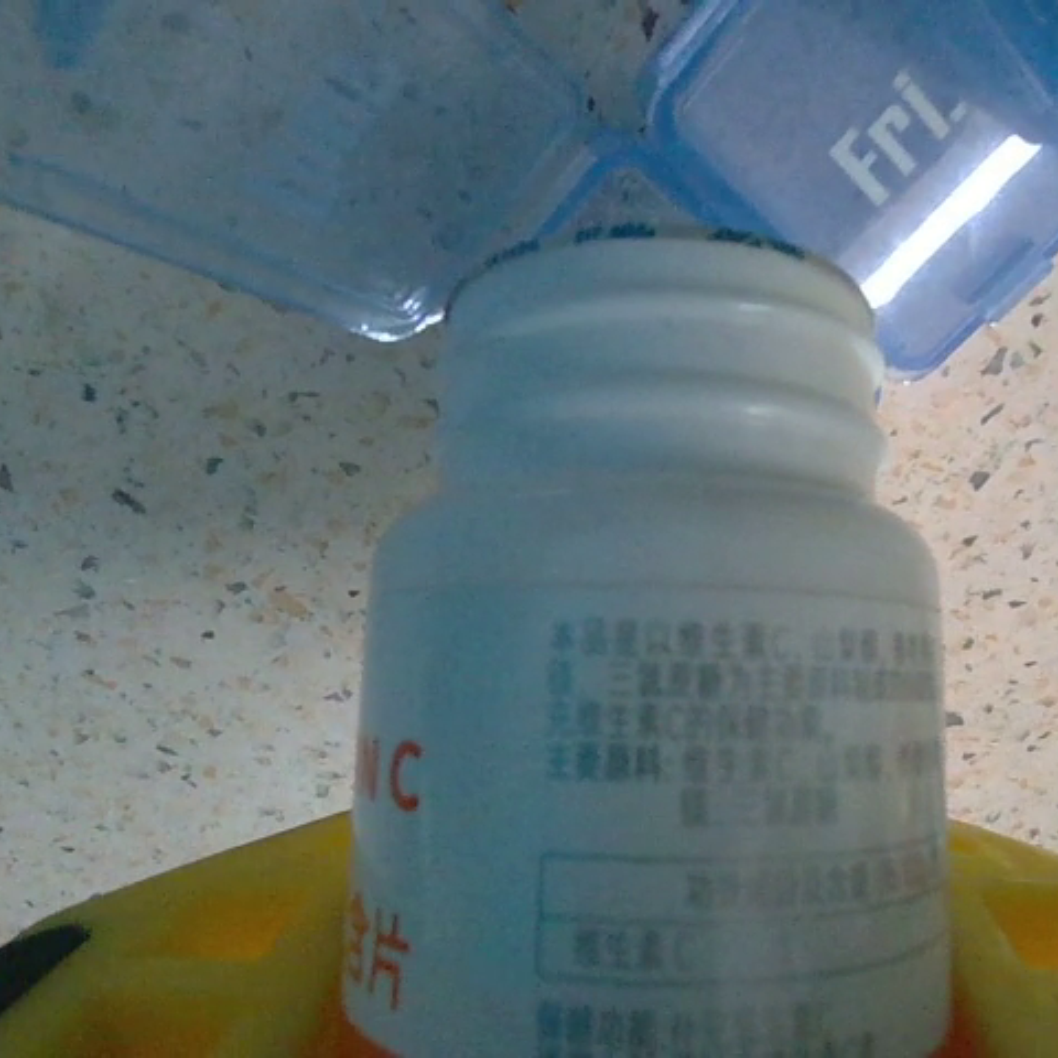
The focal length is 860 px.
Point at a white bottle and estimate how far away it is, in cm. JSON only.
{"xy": [651, 816], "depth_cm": 5.6}
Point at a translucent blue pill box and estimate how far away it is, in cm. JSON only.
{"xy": [331, 155], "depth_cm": 9.1}
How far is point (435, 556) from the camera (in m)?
0.064
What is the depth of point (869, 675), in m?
0.062
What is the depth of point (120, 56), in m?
0.084
